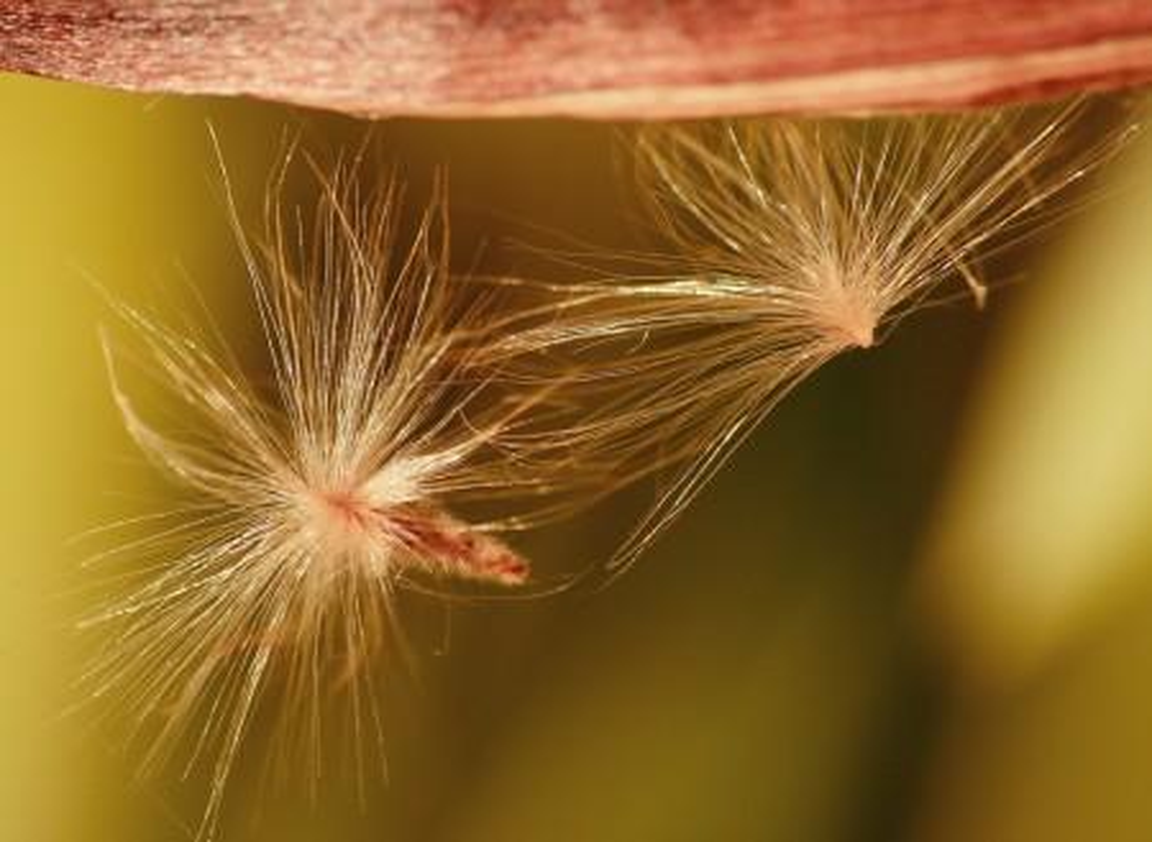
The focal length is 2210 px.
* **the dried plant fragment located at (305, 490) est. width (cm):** 1.4
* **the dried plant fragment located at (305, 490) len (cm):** 2.1
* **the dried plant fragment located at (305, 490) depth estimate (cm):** 6.7
